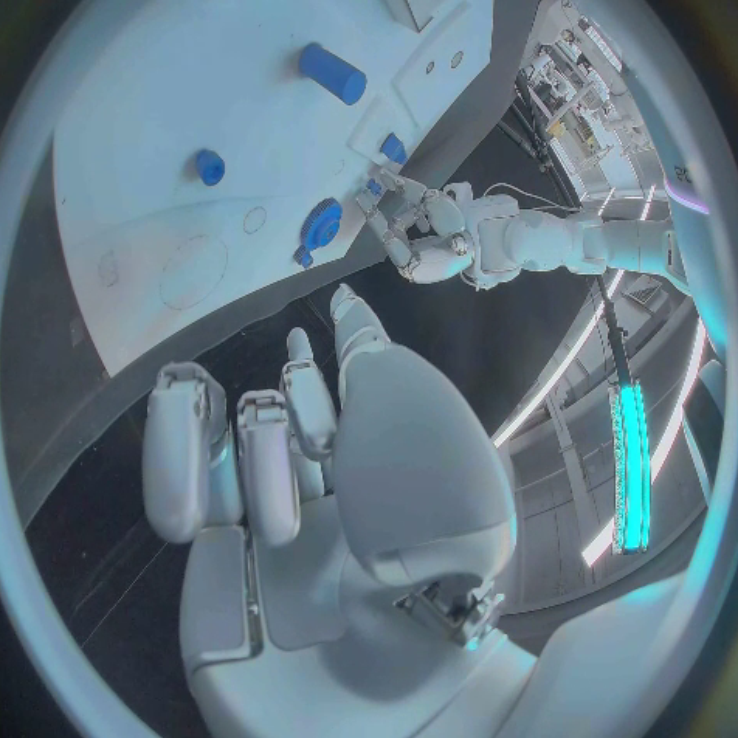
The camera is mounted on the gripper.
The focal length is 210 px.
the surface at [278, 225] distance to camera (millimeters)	182
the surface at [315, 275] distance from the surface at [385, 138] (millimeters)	230
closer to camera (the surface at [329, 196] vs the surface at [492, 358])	surface at [329, 196]
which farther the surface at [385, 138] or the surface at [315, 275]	surface at [315, 275]
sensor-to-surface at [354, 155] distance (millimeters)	183
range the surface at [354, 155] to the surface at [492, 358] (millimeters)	953
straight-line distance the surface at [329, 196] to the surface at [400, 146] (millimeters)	97
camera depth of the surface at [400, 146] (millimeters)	189
